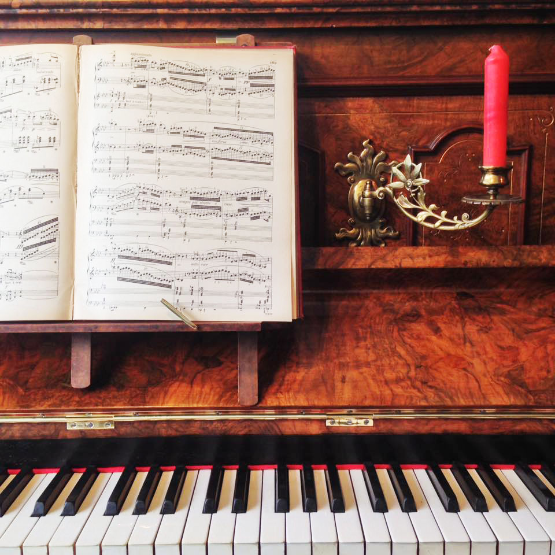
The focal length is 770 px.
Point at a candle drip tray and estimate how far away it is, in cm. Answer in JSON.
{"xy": [492, 199], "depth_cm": 80.1}
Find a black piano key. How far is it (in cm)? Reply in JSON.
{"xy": [120, 491], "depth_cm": 80.8}
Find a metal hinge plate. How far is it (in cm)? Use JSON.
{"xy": [90, 424], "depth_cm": 85.2}
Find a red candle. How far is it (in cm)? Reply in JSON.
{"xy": [496, 107], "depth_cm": 78.0}
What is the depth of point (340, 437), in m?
0.860
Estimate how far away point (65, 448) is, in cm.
85.8
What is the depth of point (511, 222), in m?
0.935
